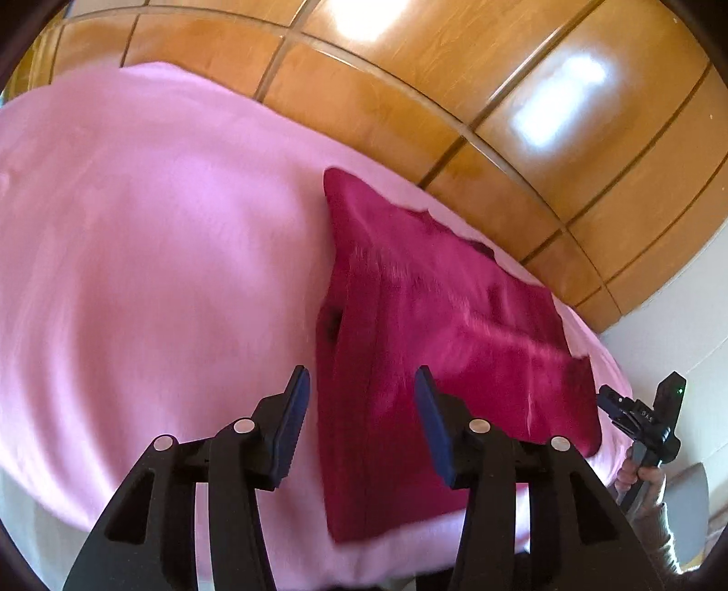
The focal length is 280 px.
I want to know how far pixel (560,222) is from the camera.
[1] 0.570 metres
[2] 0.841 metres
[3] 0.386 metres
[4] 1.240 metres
1

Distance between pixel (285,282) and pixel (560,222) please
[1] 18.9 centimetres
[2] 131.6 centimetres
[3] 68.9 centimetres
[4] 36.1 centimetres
3

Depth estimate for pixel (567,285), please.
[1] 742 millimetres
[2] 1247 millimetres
1

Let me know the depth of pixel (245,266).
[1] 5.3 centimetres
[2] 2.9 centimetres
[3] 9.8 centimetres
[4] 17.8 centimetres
4

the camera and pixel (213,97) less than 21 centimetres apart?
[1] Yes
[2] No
2

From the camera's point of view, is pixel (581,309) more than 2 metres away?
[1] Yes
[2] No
2

